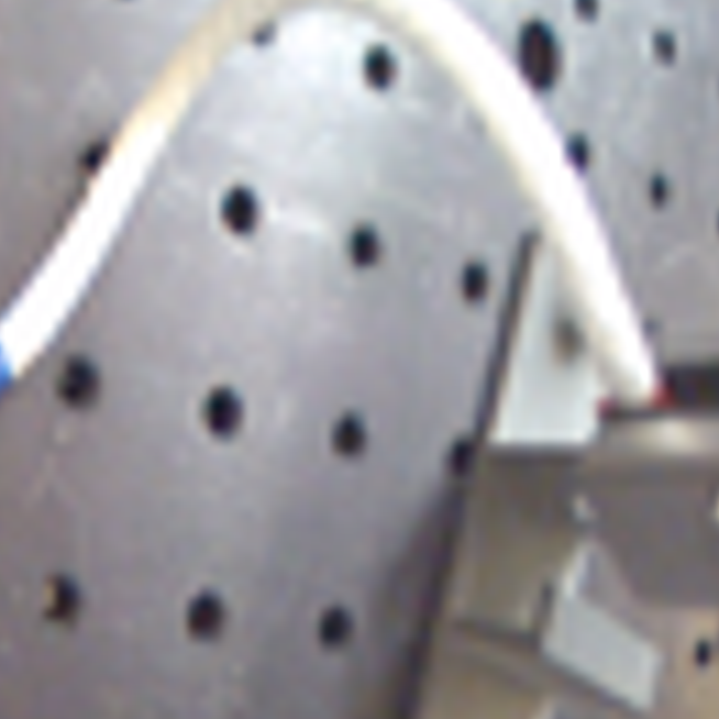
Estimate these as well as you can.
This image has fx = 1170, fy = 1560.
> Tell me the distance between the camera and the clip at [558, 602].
18.4 cm or so.
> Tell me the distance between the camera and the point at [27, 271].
16.6 cm or so.
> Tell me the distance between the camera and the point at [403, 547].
20.2 cm or so.
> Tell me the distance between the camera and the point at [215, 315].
18.2 cm or so.
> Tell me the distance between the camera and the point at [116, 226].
16.7 cm or so.
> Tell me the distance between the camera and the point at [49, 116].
16.8 cm or so.
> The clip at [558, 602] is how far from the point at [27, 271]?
I get 9.1 cm.
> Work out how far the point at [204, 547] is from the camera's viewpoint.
The depth is 18.0 cm.
